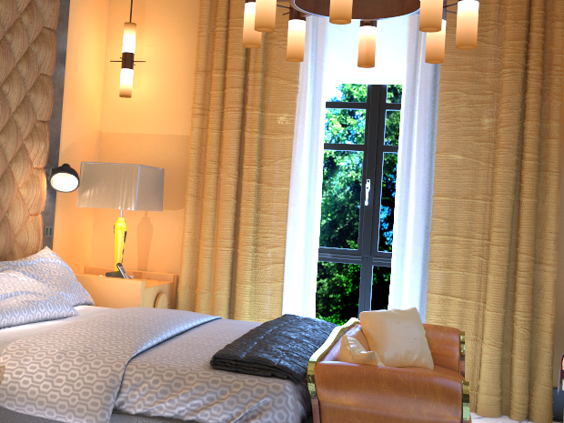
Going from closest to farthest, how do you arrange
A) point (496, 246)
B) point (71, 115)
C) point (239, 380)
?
point (239, 380) → point (496, 246) → point (71, 115)

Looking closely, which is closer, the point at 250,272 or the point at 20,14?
the point at 20,14

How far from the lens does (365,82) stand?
574 cm

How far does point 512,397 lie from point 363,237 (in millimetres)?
1411

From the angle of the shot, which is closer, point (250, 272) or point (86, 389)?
point (86, 389)

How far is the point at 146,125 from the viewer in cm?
585

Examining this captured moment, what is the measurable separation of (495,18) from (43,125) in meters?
2.94

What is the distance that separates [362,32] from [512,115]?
1484mm

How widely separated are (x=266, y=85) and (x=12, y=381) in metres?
2.93

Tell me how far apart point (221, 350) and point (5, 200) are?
74.0 inches

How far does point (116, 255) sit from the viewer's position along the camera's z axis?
5374 mm

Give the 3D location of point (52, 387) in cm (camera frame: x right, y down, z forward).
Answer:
(-93, 72, 323)

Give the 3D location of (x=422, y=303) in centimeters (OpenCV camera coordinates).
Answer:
(91, 60, 538)

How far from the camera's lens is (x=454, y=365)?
14.9 ft

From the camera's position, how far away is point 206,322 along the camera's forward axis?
4536 millimetres

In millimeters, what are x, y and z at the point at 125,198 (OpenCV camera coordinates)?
(-1011, -81, 5135)

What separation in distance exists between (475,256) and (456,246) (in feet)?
0.43

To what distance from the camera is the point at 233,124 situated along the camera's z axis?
216 inches

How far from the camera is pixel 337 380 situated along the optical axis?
317cm

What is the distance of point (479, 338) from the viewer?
17.1 feet

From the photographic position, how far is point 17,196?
15.5ft

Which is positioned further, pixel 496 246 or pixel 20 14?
pixel 496 246

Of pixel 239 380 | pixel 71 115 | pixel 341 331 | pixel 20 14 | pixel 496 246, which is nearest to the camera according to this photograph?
pixel 239 380
